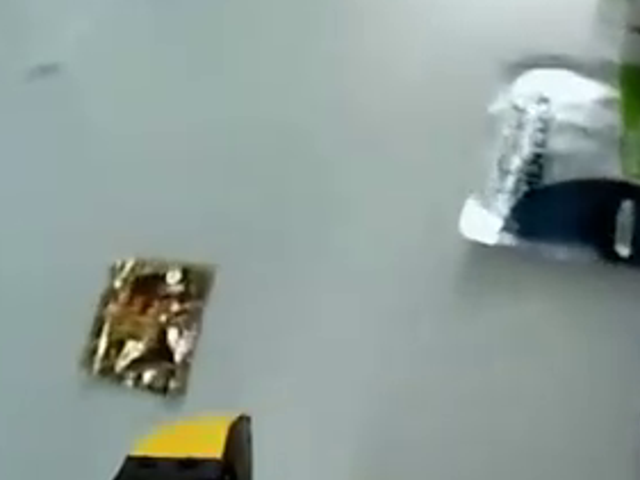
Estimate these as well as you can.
Can you tell how far the gold sachet at <151, 319> is from the camera in inches?
9 inches
For this image, determine the depth of pixel <276, 17>. [inches]
12 inches
what is distance of pixel <600, 180> to the camera
[inches]
7 inches
